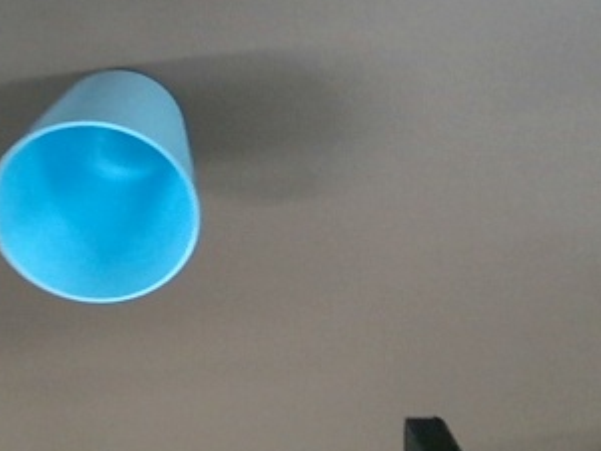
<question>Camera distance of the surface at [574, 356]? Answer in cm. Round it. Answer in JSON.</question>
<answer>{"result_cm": 44}</answer>
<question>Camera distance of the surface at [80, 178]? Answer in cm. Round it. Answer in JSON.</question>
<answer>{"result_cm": 34}</answer>
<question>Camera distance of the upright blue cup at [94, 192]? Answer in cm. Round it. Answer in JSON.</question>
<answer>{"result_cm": 34}</answer>
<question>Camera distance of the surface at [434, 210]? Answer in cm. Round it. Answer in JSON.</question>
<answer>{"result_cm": 38}</answer>
